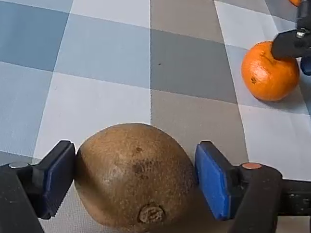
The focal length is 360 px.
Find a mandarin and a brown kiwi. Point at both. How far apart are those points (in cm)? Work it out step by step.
Mandarin: at (268, 79), depth ≈ 23.2 cm
Brown kiwi: at (135, 179), depth ≈ 12.9 cm
Gap across the image ≈ 9.5 cm
Depth gap = 23.2 − 12.9 = 10.3 cm
Total distance = √(gap across the image² + depth gap²) = √(9.5² + 10.3²) = 14.0 cm
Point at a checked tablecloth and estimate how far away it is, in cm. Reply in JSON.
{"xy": [20, 40], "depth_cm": 23.6}
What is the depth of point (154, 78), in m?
0.241
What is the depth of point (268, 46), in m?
0.243
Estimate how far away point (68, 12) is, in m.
0.269
